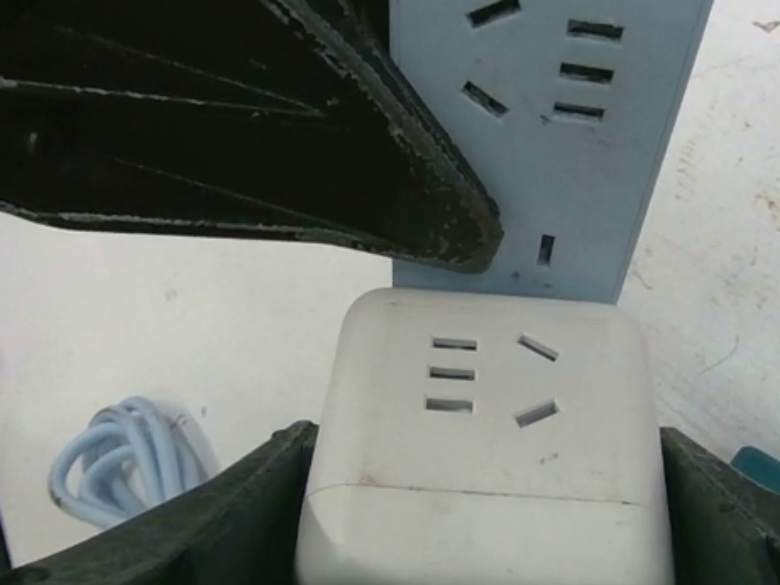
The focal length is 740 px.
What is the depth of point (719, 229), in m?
0.275
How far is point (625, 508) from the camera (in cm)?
10.9
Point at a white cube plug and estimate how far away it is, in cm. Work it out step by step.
Position in the image: (484, 531)
Opposite edges: (308, 483), (666, 505)
Apparent size = sqrt((666 - 308)^2 + (505 - 483)^2) = 359 px
Real size: about 5.4 cm
Distance = focal length * real size / apparent size = 740 * 5.4 / 359 = 11.1 cm
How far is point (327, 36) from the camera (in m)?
0.096
